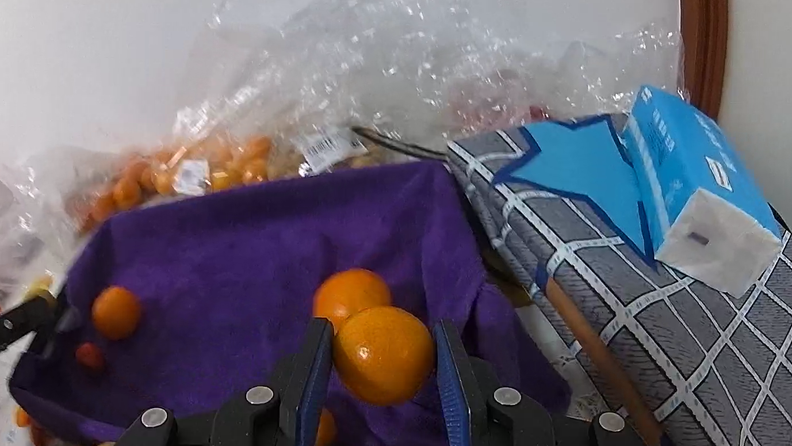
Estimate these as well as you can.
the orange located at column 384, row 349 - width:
3 cm
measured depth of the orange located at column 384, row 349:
10 cm
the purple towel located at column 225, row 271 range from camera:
24 cm
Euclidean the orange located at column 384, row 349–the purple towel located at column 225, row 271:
18 cm
